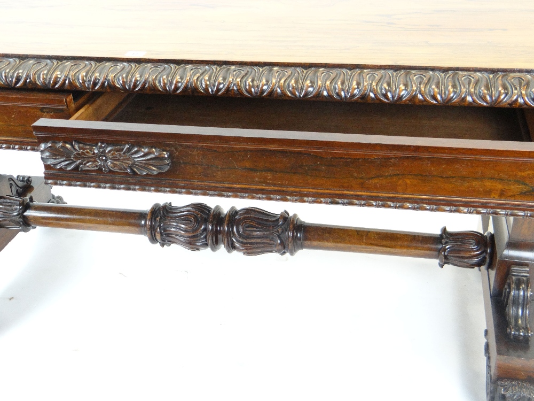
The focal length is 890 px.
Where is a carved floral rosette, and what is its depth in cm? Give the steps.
Pixel: (105, 157)
Opposite edges: (41, 153), (170, 162)
Size in pixels = sqrt((170 - 41)^2 + (162 - 153)^2) = 129 px
Physical size ≈ 18.0 cm
Depth = focal length * physical size / size in pixels = 890 * 18.0 / 129 = 124.2 cm
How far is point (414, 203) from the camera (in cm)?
119.4
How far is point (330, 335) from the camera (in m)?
1.574
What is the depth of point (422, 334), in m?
1.569
